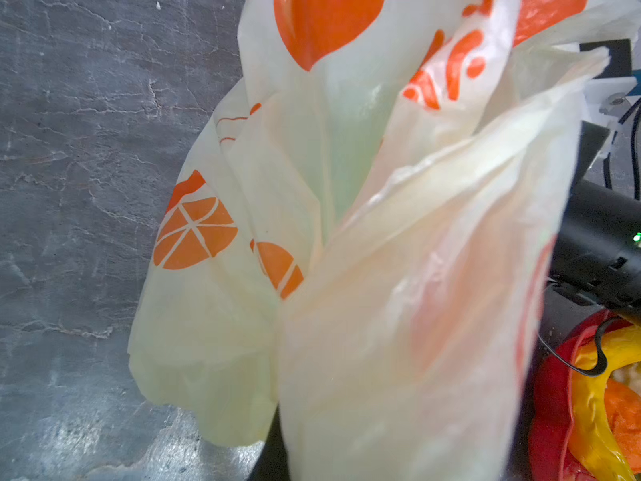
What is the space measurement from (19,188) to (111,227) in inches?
1.62

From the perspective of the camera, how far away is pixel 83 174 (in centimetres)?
13.3

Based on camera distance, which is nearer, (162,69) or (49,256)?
(49,256)

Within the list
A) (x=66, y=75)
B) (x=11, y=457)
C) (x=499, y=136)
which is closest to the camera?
(x=499, y=136)

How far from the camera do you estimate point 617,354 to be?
0.247 m

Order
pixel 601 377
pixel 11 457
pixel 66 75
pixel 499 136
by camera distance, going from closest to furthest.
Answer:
pixel 499 136 → pixel 11 457 → pixel 66 75 → pixel 601 377

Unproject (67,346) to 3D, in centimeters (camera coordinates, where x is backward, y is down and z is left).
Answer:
(-12.5, 4.8, 12.2)

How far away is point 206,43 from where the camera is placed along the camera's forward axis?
0.553ft

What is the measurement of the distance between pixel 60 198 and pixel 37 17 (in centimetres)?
9.2

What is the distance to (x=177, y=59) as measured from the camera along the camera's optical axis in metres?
0.160

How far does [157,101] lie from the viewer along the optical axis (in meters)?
0.152

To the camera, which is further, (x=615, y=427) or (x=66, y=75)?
(x=615, y=427)

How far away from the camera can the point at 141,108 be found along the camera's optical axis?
0.148 metres

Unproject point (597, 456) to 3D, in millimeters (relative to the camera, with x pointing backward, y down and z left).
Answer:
(-205, 141, -193)

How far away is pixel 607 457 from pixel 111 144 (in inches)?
14.59

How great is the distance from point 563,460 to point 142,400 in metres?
0.275

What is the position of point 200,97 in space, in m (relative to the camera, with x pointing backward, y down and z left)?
(-0.164, -0.085, 0.076)

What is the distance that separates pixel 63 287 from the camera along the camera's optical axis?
0.413 ft

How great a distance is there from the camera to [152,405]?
0.451 ft

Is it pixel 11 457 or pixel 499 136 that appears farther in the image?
pixel 11 457

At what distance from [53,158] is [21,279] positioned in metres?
0.057

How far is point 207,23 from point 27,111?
0.369 ft

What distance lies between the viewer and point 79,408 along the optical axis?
0.125 meters
